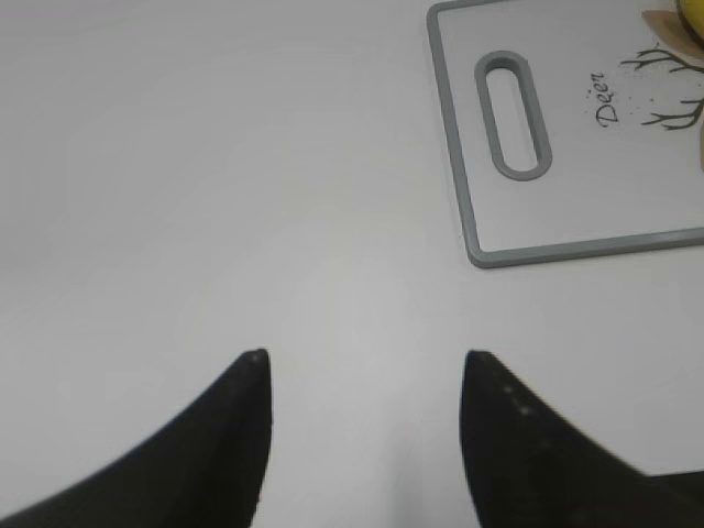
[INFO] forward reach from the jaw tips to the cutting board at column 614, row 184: 25 centimetres
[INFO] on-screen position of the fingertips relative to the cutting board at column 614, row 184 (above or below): below
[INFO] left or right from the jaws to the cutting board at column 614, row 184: right
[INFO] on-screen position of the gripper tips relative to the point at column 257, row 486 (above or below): above
